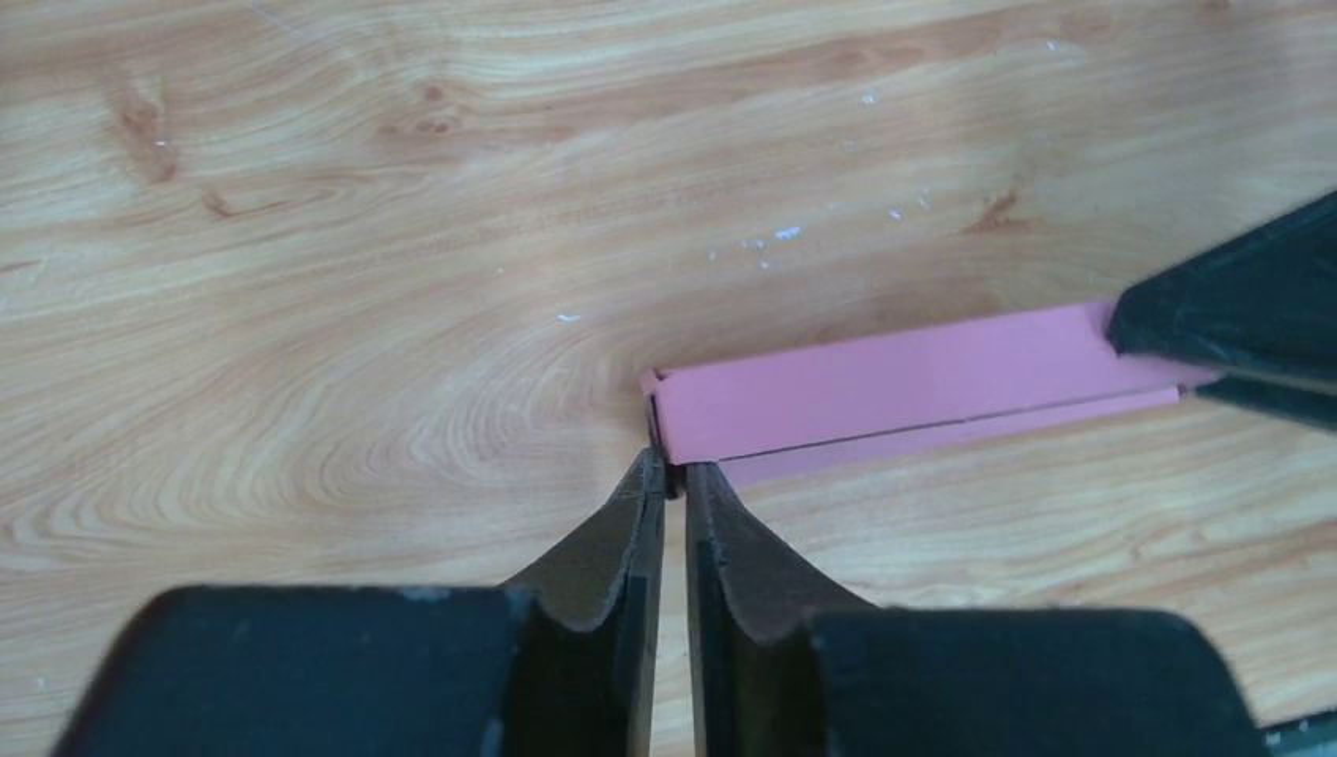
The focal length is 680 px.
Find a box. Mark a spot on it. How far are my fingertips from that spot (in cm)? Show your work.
Where the fingertips would meet: pixel (674, 465), depth: about 14.9 cm
Box: pixel (897, 387), depth: about 14.6 cm
Ahead = object depth - fingertip depth = 14.6 - 14.9 = -0.3 cm
Right of the fingertips: about 4.8 cm
Down from the fingertips: about -1.7 cm
Total distance = sqrt(ahead^2 + right^2 + down^2) = sqrt((-0.3)^2 + 4.8^2 + (-1.7)^2) = 5.1 cm
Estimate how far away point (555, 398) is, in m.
0.226
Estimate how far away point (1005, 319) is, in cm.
15.1
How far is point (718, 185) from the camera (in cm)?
22.9
